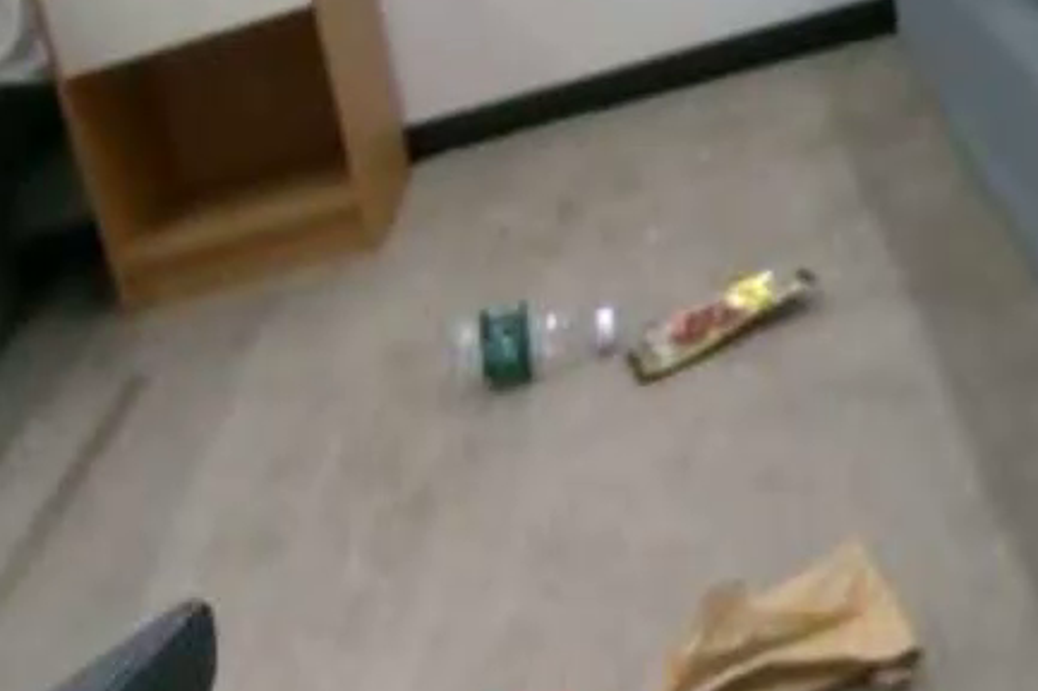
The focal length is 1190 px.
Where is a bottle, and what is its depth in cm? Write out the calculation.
Position in the image: (502, 346)
Endpoints: (451, 346), (617, 346)
Apparent size = 617 − 451 = 166 px
Actual size ≈ 18.2 cm
Depth = focal length × actual size ÷ apparent size = 1190 × 18.2 ÷ 166 = 130.5 cm
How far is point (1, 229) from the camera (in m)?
1.840
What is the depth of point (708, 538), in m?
0.996
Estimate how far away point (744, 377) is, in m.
1.189
